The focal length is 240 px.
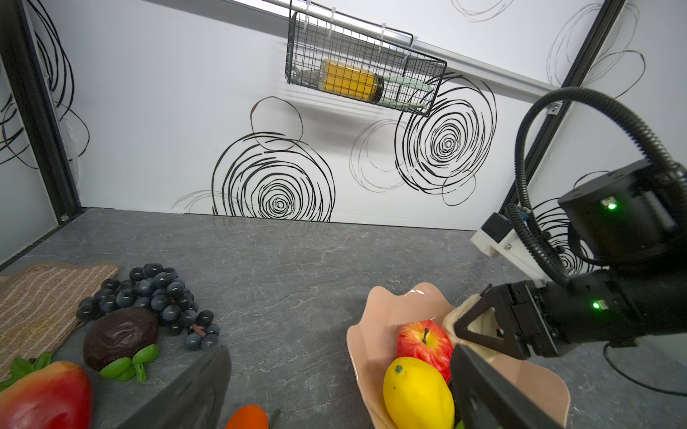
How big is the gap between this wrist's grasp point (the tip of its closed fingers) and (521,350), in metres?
0.236

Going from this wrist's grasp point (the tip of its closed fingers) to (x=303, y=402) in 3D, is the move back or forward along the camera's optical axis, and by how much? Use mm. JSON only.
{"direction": "forward", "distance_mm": 176}

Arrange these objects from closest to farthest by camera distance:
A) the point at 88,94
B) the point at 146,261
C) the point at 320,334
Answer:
the point at 320,334 < the point at 146,261 < the point at 88,94

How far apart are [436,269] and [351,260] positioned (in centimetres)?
20.3

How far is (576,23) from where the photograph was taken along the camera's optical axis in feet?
2.044

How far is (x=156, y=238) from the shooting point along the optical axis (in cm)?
45.8

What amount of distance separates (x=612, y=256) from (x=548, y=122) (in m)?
0.729

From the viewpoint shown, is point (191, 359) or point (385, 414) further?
point (191, 359)

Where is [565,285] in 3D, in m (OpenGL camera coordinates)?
(0.213, -0.059, -0.228)

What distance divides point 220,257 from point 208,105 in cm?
31.5

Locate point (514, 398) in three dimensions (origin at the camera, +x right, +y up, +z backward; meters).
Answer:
(0.047, -0.045, -0.065)

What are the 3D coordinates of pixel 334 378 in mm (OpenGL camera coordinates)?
(-9, -187, -299)

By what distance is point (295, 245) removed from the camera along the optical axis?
52.7cm

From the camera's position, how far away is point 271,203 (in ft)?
2.115

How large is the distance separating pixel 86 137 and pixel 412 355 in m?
0.718

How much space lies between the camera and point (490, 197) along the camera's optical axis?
81.4cm

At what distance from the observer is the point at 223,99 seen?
0.526 metres

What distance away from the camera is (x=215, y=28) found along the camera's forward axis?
472mm

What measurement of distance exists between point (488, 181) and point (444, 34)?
44.2 cm

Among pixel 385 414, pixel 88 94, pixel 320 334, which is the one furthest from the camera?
pixel 88 94

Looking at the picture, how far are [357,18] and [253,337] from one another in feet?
1.958

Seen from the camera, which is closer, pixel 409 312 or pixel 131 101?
pixel 409 312

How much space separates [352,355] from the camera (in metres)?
0.257

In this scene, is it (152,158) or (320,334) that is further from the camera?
(152,158)

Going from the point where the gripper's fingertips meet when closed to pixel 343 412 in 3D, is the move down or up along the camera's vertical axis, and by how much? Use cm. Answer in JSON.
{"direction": "down", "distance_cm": 15.3}

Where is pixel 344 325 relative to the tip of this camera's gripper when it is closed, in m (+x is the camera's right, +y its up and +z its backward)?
(0.005, -0.104, -0.276)

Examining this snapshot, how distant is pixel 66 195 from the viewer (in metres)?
0.490
